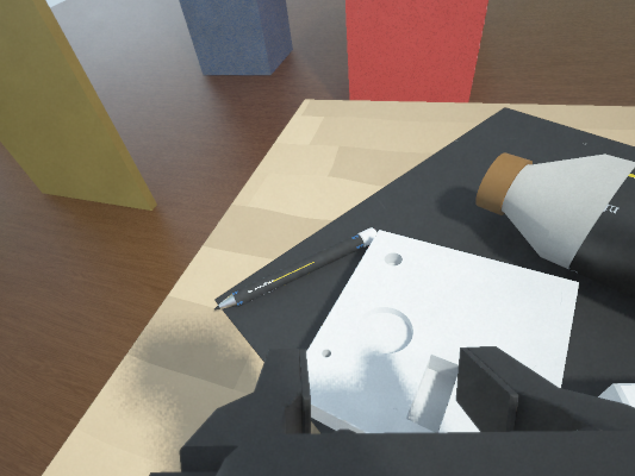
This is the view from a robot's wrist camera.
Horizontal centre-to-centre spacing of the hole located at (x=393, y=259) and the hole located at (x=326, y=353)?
2.4 inches.
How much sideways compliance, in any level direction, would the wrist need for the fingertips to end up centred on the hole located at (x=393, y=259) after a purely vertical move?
3.4 inches.
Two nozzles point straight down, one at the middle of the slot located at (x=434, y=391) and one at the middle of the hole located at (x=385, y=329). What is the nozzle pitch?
1.3 inches.
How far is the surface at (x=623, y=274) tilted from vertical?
4°.
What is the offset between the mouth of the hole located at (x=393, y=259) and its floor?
0.3 inches.
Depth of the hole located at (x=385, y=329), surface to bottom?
0.2 inches.
